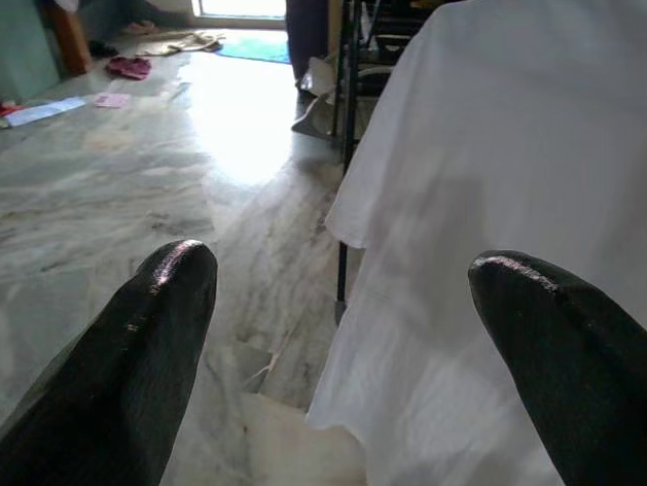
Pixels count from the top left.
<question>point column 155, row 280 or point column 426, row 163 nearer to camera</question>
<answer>Point column 155, row 280</answer>
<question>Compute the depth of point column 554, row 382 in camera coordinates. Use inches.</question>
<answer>3 inches</answer>
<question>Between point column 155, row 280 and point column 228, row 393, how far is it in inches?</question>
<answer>32 inches</answer>
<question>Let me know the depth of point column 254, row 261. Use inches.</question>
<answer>43 inches</answer>
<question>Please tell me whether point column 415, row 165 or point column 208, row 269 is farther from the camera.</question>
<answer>Point column 415, row 165</answer>
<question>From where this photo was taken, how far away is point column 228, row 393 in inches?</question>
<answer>32 inches</answer>
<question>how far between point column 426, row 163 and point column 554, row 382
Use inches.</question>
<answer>14 inches</answer>
